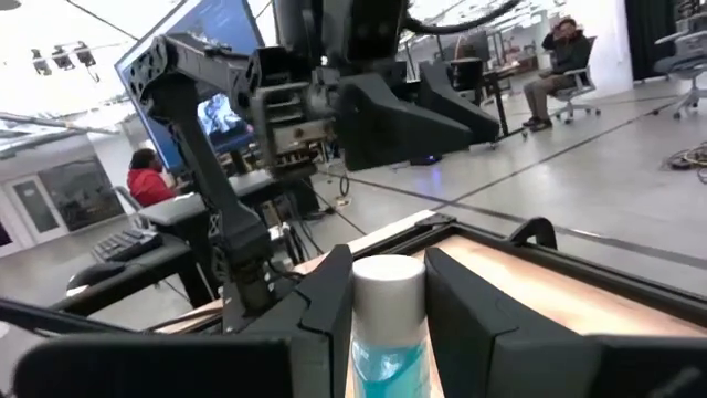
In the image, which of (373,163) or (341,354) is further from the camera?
(373,163)

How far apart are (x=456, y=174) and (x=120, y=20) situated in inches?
162.85

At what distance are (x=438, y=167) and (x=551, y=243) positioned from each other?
168.32 inches

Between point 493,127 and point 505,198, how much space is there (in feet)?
10.207

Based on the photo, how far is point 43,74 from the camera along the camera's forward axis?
14.302 ft

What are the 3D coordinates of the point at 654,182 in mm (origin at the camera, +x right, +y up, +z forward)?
(2138, 117, 2523)

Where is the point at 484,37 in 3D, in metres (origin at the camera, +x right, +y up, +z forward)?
(1.704, 2.119, 4.648)

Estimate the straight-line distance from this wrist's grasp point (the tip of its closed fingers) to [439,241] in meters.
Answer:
0.570

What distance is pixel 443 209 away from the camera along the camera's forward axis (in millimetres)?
3267

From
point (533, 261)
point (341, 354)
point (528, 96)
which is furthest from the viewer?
point (528, 96)

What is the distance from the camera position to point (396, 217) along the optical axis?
3.452 meters

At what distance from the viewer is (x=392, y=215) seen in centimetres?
351.7

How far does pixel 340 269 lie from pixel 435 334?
2.9 cm

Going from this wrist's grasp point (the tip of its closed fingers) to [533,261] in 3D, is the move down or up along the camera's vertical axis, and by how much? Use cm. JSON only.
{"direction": "down", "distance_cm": 6.8}

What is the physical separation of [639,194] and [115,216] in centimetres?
615.7

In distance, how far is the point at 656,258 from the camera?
1780 millimetres

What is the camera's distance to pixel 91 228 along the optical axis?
522.9 cm

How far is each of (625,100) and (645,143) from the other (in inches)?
84.49

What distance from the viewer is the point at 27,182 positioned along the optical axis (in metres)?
4.864

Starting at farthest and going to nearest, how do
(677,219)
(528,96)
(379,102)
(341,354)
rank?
(528,96) → (677,219) → (379,102) → (341,354)

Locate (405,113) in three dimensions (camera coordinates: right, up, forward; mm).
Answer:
(29, 48, 200)

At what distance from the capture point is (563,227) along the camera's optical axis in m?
2.340

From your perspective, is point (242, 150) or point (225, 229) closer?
point (225, 229)

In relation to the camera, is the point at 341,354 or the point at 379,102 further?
the point at 379,102

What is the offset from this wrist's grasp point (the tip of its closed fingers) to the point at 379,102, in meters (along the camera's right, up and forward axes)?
(0.005, 0.076, 0.102)

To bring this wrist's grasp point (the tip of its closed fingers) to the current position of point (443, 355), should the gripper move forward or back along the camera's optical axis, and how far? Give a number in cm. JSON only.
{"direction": "back", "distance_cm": 2.6}

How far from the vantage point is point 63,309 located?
76.8 cm
